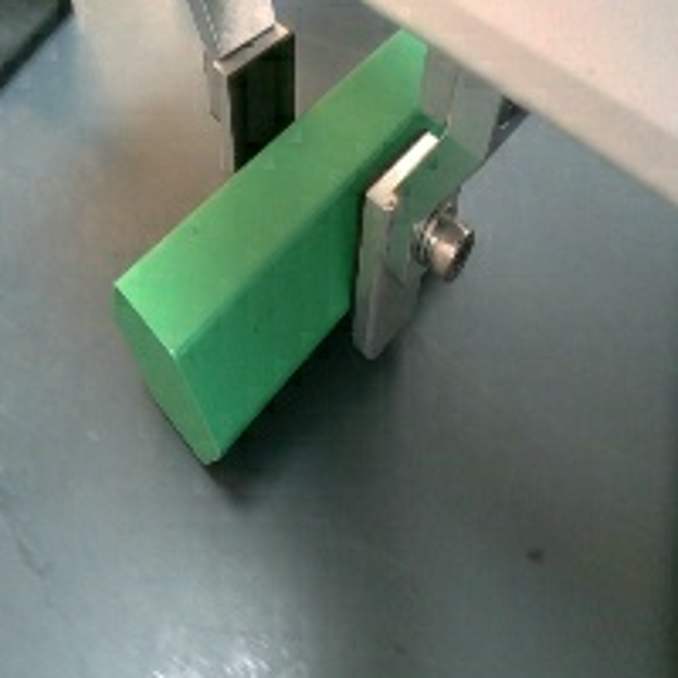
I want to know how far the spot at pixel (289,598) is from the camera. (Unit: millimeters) approx. 119 millimeters
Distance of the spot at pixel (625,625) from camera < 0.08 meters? no
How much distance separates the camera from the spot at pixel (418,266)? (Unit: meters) approx. 0.13 meters
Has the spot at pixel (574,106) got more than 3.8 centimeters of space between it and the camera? yes
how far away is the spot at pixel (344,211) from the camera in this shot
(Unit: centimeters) approx. 13 centimeters
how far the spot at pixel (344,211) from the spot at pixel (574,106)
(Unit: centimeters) approx. 7 centimeters
